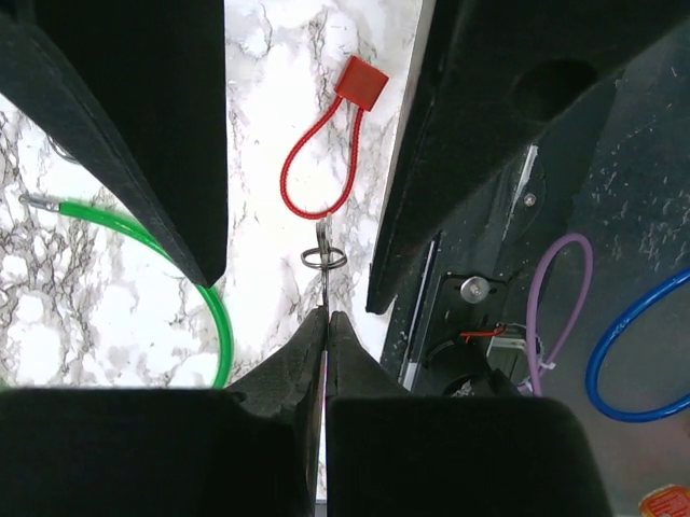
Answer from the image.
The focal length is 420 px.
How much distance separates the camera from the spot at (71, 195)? 363 mm
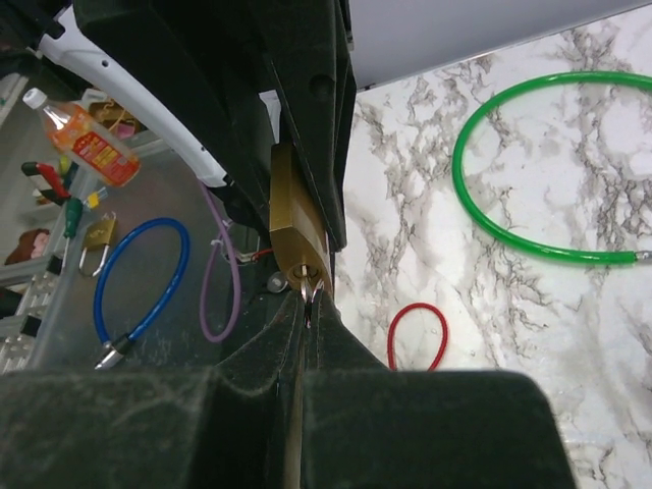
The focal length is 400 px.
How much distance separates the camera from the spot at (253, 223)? 501 mm
